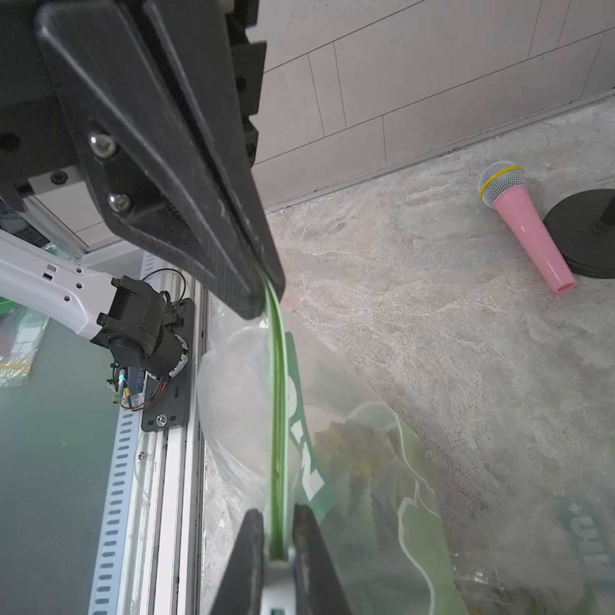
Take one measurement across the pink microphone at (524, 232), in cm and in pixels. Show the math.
Real size: about 16.6 cm
Edges: (492, 164), (552, 290)
Size in the image = sqrt((552 - 492)^2 + (290 - 164)^2) = 140 px
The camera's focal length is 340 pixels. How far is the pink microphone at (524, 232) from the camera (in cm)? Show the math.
Depth = focal length * real size / size in the image = 340 * 16.6 / 140 = 40.3 cm
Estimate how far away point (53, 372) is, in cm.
62.3
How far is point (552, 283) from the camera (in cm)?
38.9
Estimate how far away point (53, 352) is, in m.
0.65
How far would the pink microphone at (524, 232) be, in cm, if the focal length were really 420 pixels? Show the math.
Depth = focal length * real size / size in the image = 420 * 16.6 / 140 = 49.8 cm
